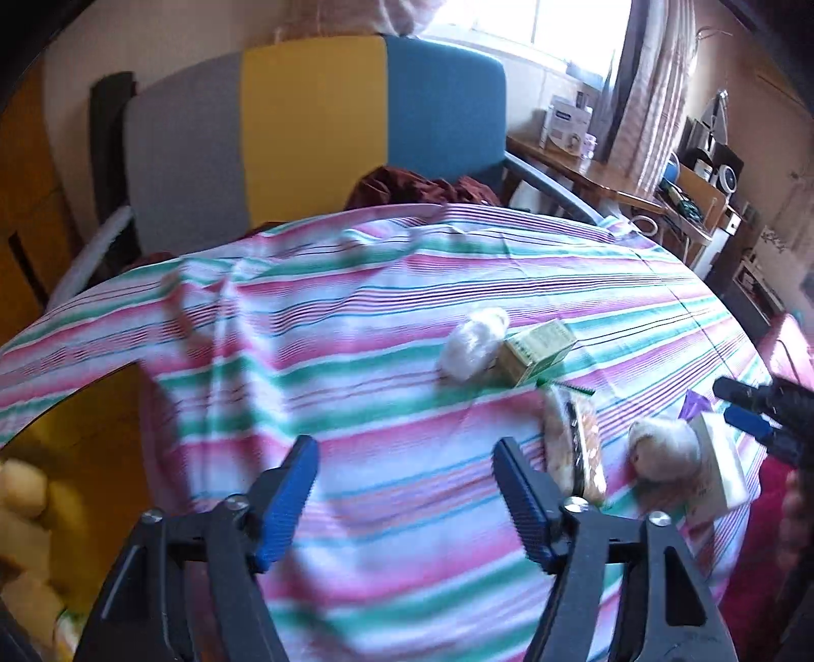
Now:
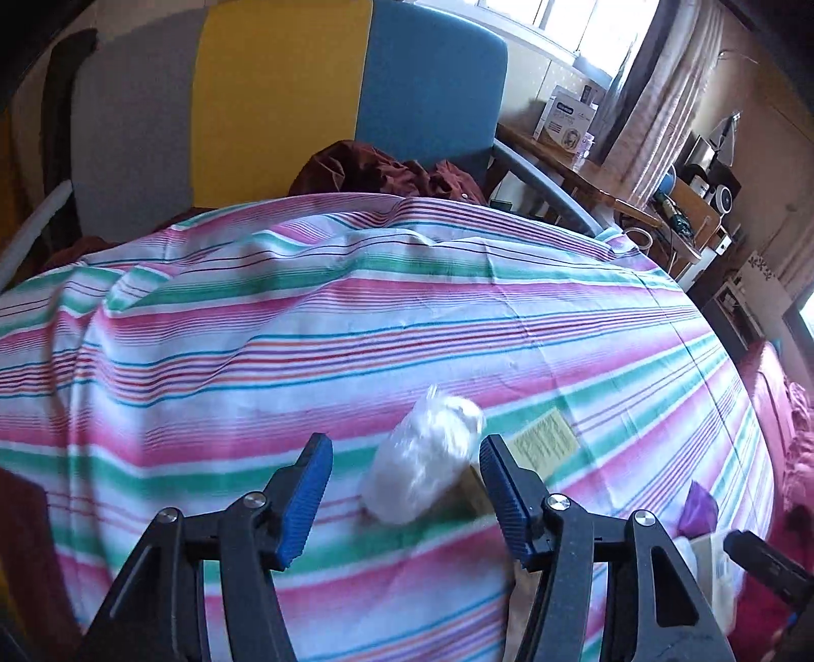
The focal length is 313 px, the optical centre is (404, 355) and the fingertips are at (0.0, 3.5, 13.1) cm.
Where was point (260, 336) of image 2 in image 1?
[363, 287]
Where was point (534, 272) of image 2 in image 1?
[541, 250]
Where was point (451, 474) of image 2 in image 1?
[493, 343]
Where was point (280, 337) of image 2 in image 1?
[376, 288]
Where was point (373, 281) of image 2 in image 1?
[429, 256]
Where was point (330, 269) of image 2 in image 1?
[400, 250]
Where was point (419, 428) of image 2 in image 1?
[471, 318]
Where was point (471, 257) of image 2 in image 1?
[493, 241]
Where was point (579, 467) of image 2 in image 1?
[584, 367]
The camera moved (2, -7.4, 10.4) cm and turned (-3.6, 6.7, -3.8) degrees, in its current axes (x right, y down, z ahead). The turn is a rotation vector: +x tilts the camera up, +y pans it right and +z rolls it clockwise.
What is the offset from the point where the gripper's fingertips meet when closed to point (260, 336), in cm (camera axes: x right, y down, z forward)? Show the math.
Same point in image 1: (363, 287)
Lens distortion: small
Corrected for the turn = (363, 287) rotated by (3.6, -6.7, 3.8) degrees = (330, 260)
Disparity in y = 260 - 336 = -76 px
Pixels from centre = 260 - 355 = -95 px
Depth = (focal length × move down - pixels from centre × move ahead) / disparity = (313 × (-7.4) - (-95) × 10.4) / (-76) = (-2316.2 - (-988)) / (-76) = -1328.2 / (-76) = 17.5 cm
Right of the camera ≈ -8.7 cm
Down from the camera ≈ -1.2 cm
From the fingertips = (right, down, depth) - fingertips = (-8.7, -1.2, 17.5) - (0.0, 3.5, 13.1) = (-8.7, -4.7, 4.4) cm
Between the fingers? no
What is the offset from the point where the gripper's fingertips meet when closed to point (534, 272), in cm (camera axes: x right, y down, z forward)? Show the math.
Same point in image 1: (541, 250)
Lens distortion: too large to triangulate
Estimated depth ≈ 30.4 cm
Right of the camera ≈ 13.8 cm
Down from the camera ≈ -8.8 cm
From the fingertips = (right, down, depth) - fingertips = (13.8, -8.8, 30.4) - (0.0, 3.5, 13.1) = (13.8, -12.3, 17.3) cm
Between the fingers? no
